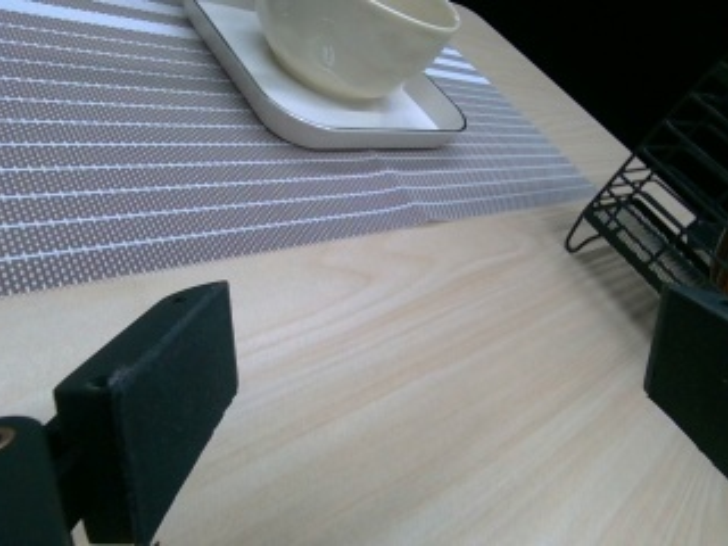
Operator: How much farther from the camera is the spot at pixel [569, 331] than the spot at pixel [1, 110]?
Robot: Around 62 millimetres, I think.
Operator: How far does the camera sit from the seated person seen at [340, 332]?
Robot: There isn't a seated person in this view.
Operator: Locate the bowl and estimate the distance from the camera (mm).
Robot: [356, 39], 249 millimetres
